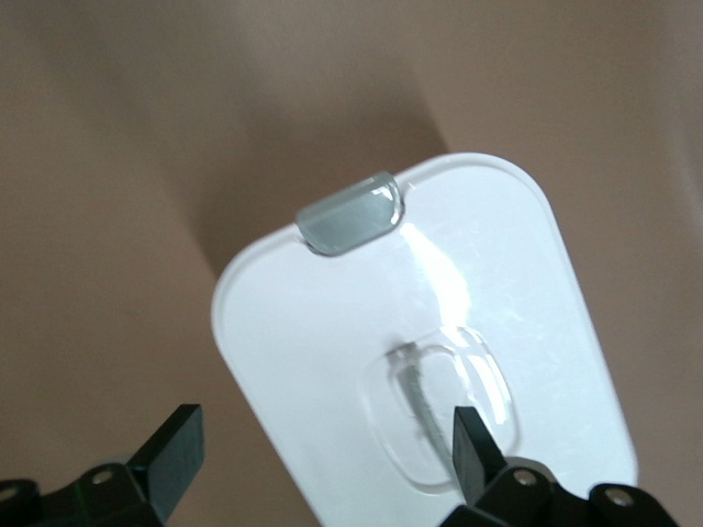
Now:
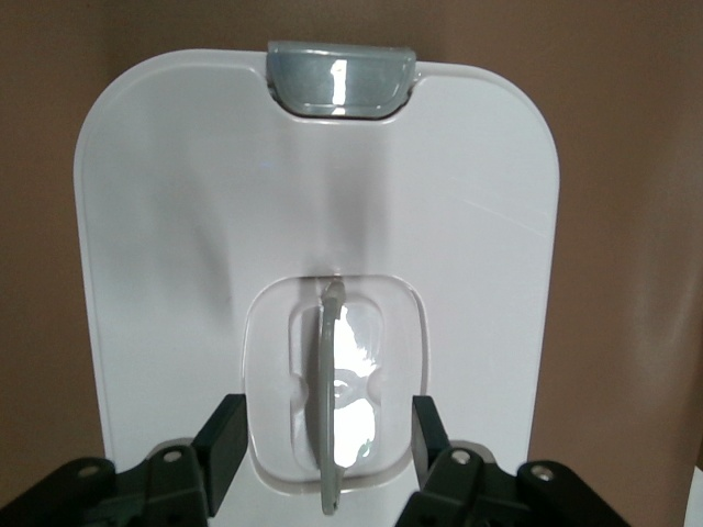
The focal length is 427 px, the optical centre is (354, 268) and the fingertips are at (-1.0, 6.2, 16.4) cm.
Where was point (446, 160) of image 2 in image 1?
[451, 234]
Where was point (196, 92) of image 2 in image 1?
[266, 272]
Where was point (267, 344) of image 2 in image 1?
[383, 403]
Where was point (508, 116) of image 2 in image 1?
[483, 183]
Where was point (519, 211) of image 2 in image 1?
[524, 240]
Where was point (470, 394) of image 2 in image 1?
[546, 382]
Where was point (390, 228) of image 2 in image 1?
[432, 296]
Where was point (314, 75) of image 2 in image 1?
[332, 226]
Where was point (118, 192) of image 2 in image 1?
[251, 353]
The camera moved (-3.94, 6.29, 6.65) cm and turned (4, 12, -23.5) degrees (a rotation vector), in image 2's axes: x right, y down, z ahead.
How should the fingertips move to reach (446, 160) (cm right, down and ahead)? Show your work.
Same point in image 1: (451, 234)
Lens distortion: small
With the camera's turn undone = (451, 234) rotated by (-4, -12, 23.5) degrees = (362, 286)
Shift in y = 286 − 160 = 126 px
Pixels from centre = 286 − 268 = 18 px
Depth = (focal length × move down − pixels from centre × move ahead) / shift = (427 × 6.29 − 18 × 6.65) / 126 = (2685.83 − 119.7) / 126 = 2566.13 / 126 = 20.4 cm
Right of the camera = (x − centre x) × depth / focal length = (446 − 354) × 20.4 / 427 = 4.4 cm
Down from the camera = (y − centre y) × depth / focal length = (160 − 268) × 20.4 / 427 = -5.2 cm
From the fingertips = (right, down, depth) − fingertips = (4.4, -5.2, 20.4) − (-1.0, 6.2, 16.4) = (5.4, -11.4, 4.0) cm
Between the fingers? no
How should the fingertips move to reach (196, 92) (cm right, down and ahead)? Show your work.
Same point in image 1: (266, 272)
Lens distortion: small
With the camera's turn undone = (266, 272) rotated by (-4, -12, 23.5) degrees = (170, 246)
Shift in y = 246 − 92 = 154 px
Pixels from centre = 246 − 268 = -22 px
Depth = (focal length × move down − pixels from centre × move ahead) / shift = (427 × 6.29 − (-22) × 6.65) / 154 = (2685.83 − (-146.3)) / 154 = 2832.13 / 154 = 18.4 cm
Right of the camera = (x − centre x) × depth / focal length = (196 − 354) × 18.4 / 427 = -6.8 cm
Down from the camera = (y − centre y) × depth / focal length = (92 − 268) × 18.4 / 427 = -7.6 cm
From the fingertips = (right, down, depth) − fingertips = (-6.8, -7.6, 18.4) − (-1.0, 6.2, 16.4) = (-5.8, -13.8, 2.0) cm
Between the fingers? no
